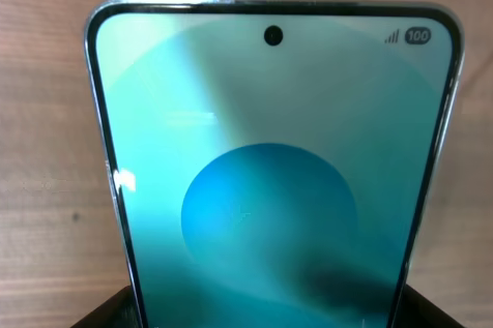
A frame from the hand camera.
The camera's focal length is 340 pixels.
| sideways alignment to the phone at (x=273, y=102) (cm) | right by 0.2 |
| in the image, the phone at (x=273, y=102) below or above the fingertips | above |
